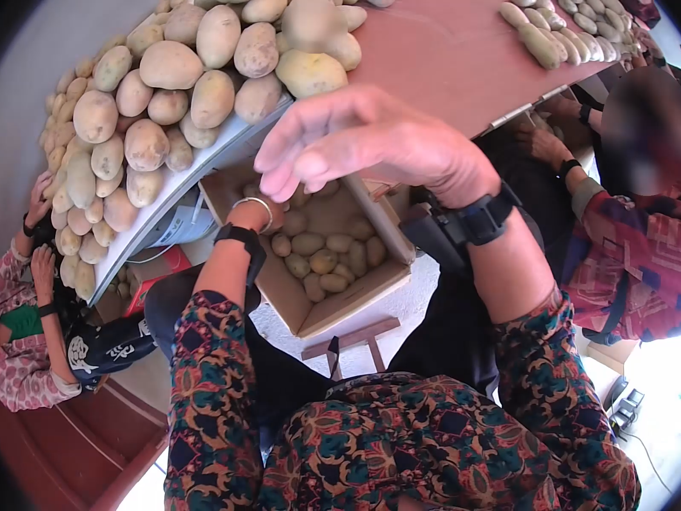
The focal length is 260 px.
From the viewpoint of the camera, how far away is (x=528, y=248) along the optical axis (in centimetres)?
18.1

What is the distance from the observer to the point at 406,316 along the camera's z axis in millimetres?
756

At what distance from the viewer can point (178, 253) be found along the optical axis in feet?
2.317

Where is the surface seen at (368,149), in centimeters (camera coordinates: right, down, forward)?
(1.5, -5.6, 12.9)

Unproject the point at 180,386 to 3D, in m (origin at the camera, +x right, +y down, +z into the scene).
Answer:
(-0.143, 0.115, 0.179)

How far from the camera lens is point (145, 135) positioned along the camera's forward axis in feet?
0.779

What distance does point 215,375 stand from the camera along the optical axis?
0.674ft

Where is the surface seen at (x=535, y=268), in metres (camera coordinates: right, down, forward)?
(0.169, 0.011, 0.182)

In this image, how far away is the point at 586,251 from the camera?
1.151ft

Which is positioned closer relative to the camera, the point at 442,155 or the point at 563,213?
the point at 442,155

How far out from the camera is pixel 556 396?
143 millimetres

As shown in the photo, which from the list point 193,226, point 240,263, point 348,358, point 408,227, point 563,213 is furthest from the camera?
point 348,358

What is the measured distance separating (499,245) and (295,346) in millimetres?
692

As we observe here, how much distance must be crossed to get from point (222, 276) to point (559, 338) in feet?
1.236

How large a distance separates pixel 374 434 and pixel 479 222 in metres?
0.205

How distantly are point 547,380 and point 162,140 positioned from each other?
0.503 meters

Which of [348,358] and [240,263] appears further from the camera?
[348,358]

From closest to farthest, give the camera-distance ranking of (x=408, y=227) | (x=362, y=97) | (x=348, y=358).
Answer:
(x=362, y=97), (x=408, y=227), (x=348, y=358)

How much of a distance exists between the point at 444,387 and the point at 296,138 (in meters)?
0.279

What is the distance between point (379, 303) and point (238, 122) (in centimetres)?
59.4

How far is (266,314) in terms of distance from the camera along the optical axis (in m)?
0.759

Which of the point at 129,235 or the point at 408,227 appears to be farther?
the point at 129,235

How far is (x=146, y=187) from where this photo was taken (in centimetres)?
28.7
